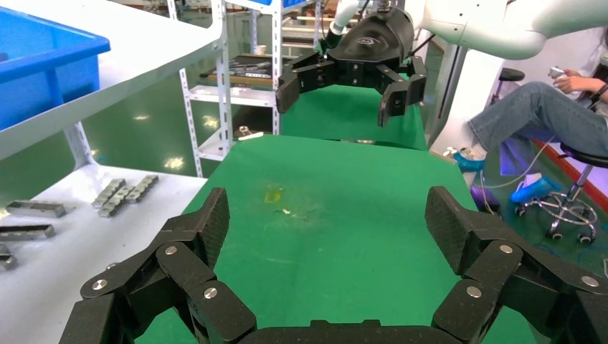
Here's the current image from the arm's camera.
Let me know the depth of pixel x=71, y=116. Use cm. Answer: 33 cm
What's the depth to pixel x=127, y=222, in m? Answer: 0.71 m
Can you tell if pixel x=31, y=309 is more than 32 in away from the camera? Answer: no
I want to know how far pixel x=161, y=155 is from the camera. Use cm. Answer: 222 cm
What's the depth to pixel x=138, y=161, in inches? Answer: 85 in
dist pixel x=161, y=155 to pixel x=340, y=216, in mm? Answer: 1961 mm
